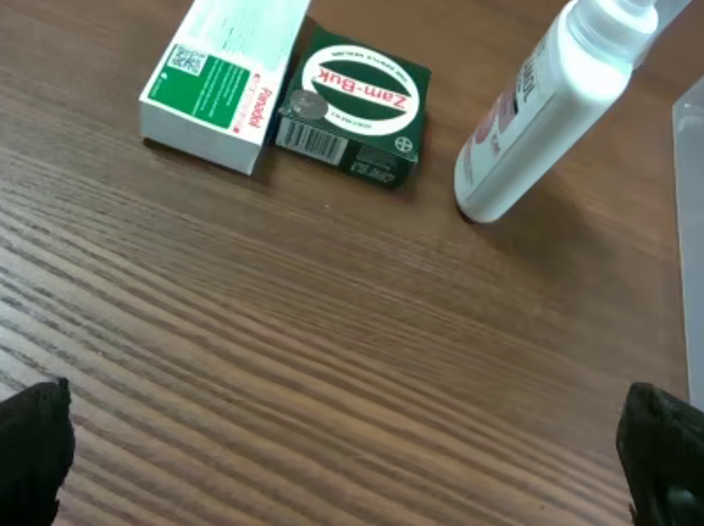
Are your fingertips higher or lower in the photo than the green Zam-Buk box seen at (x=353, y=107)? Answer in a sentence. In the photo, the fingertips appear lower than the green Zam-Buk box seen at (x=353, y=107).
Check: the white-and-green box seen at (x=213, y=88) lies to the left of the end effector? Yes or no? yes
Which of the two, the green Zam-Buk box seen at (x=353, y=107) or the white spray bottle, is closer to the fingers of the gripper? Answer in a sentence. Of the green Zam-Buk box seen at (x=353, y=107) and the white spray bottle, the one the claw is nearest to is the white spray bottle.
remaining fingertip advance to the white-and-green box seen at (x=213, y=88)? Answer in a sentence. The forward offset of the white-and-green box seen at (x=213, y=88) from the gripper's fingertips along the gripper's axis is 6 in.
